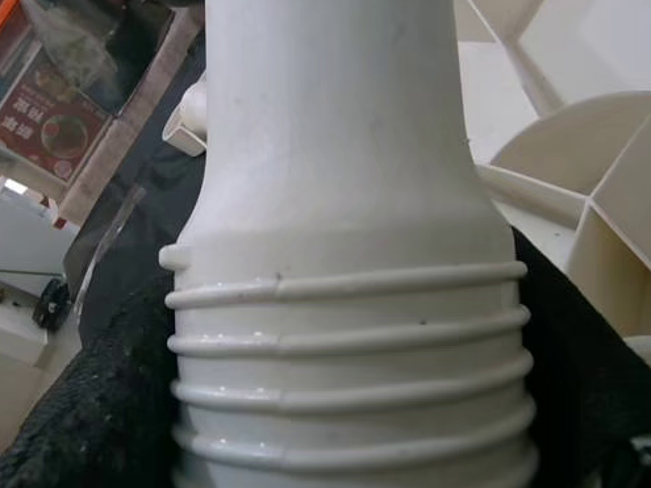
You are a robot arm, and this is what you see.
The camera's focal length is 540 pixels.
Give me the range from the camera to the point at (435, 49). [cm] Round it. around 7 centimeters
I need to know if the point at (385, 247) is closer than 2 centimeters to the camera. no
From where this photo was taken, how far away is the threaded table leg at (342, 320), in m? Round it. around 0.06 meters
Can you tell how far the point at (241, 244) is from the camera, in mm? around 63 millimeters
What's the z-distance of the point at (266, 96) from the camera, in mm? around 68 millimeters
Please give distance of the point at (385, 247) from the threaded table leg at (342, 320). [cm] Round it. around 1 centimeter
